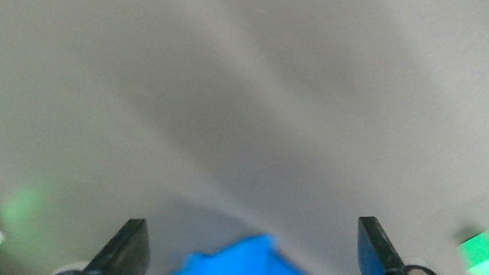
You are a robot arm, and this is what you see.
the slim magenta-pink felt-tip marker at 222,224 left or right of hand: Not in this picture.
the green cube along-axis offset from fingertips: 24 centimetres.
